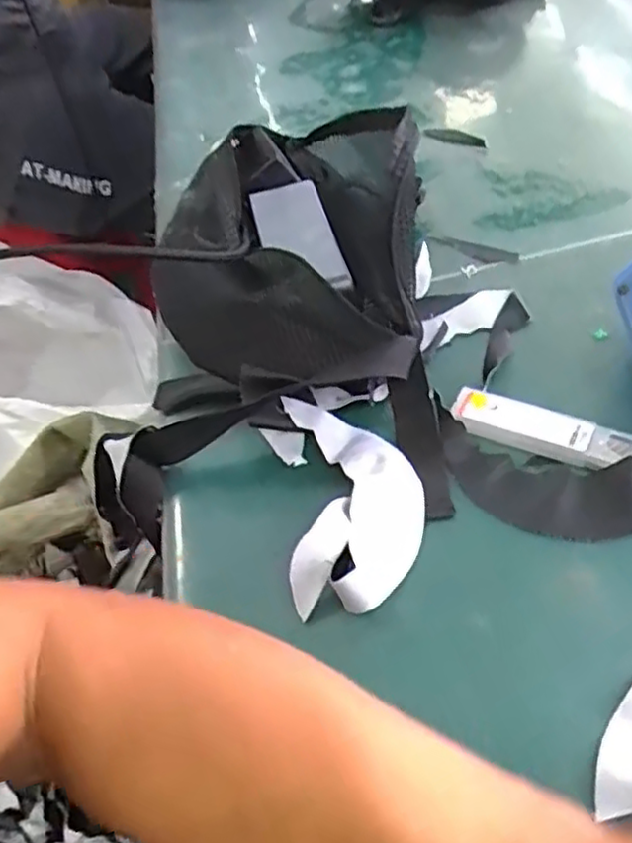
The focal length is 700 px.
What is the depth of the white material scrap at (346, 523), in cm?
37.6
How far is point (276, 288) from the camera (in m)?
0.424
